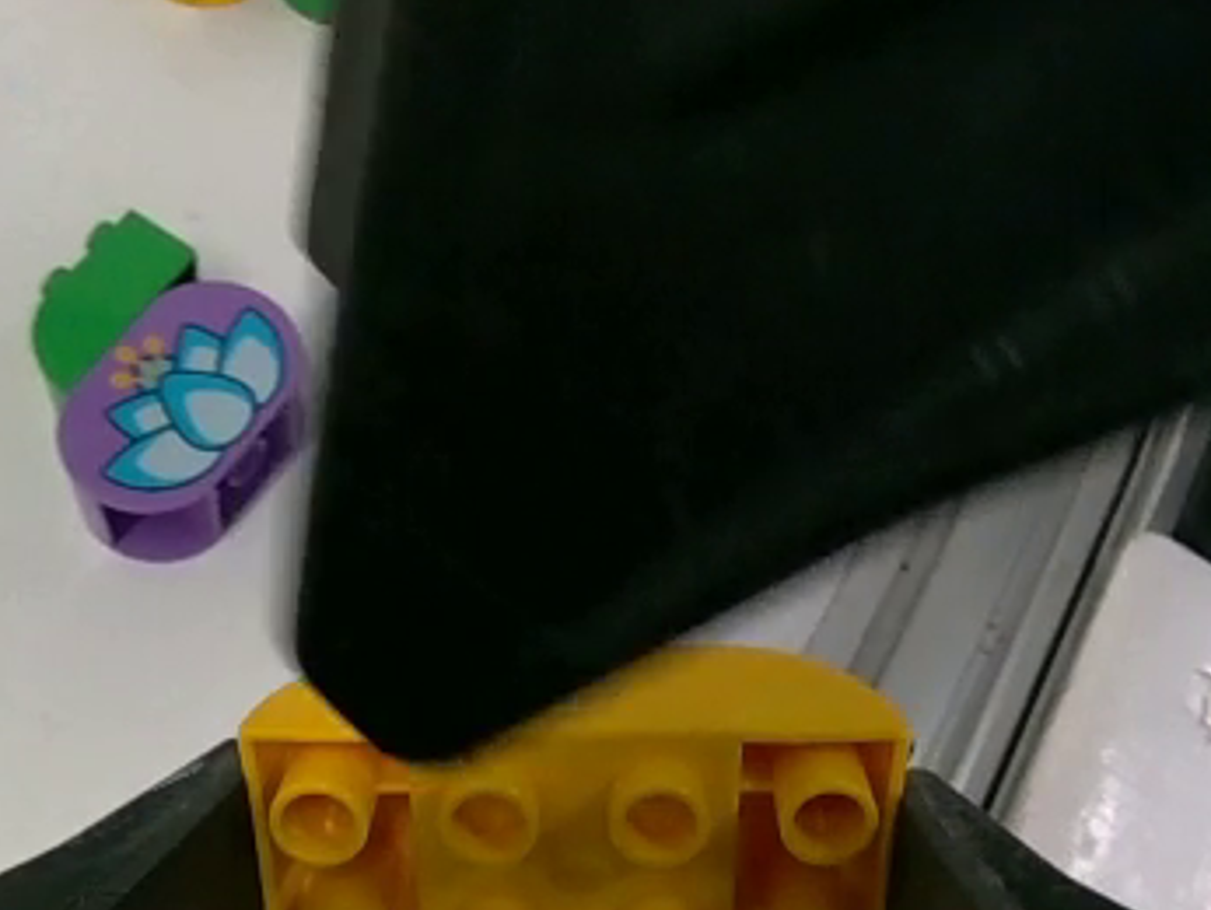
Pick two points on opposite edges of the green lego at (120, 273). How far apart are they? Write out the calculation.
Physical span ≈ 4.2 cm
Opposite edges: (36, 352), (167, 231)
Apparent span = √((167 - 36)² + (352 - 231)²) = 178 px
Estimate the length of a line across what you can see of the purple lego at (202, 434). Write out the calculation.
Physical span ≈ 4.4 cm
Opposite edges: (113, 350), (258, 487)
Apparent span = √((258 - 113)² + (487 - 350)²) = 199 px
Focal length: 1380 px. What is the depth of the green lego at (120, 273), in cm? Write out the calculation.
Distance from the camera = focal length · physical span / apparent span = 1380 · 4.2 / 178 = 32.6 cm
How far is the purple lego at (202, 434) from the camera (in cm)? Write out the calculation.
Distance from the camera = focal length · physical span / apparent span = 1380 · 4.4 / 199 = 30.5 cm
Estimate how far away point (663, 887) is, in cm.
13.5
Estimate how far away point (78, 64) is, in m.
0.36
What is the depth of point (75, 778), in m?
0.31
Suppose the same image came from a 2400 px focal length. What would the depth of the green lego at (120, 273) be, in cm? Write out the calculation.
Distance from the camera = focal length · physical span / apparent span = 2400 · 4.2 / 178 = 56.6 cm
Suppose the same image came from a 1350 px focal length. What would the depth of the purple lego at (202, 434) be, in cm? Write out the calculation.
Distance from the camera = focal length · physical span / apparent span = 1350 · 4.4 / 199 = 29.8 cm
